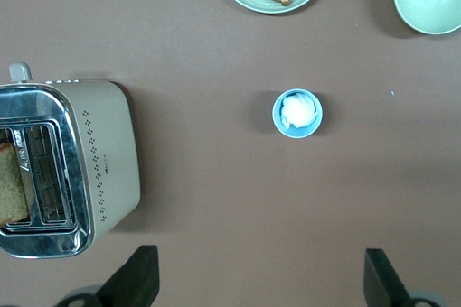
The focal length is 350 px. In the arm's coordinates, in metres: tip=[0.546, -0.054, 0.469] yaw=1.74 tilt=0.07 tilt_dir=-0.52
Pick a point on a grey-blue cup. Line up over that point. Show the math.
Grey-blue cup: pixel (294, 133)
Spot straight below the gripper: (289, 132)
Offset right in the image ≈ 0.009 m
Offset up in the image ≈ 0.008 m
Image right, in the arm's axes = (cos(yaw), sin(yaw)) = (cos(1.74), sin(1.74)) = (-0.168, 0.986)
Image up, in the arm's axes = (-sin(yaw), cos(yaw)) = (-0.986, -0.168)
Move = offset right × image right + offset up × image up = 0.009 × (-0.168, 0.986) + 0.008 × (-0.986, -0.168) = (-0.009, 0.008) m
New position = tip + move = (0.546, -0.054) + (-0.009, 0.008) = (0.537, -0.046) m
Distance to move = √((-0.009)² + 0.008²) = 0.012 m
Lined up to begin with (within 0.02 m)? 0.012 < 0.02, so yes
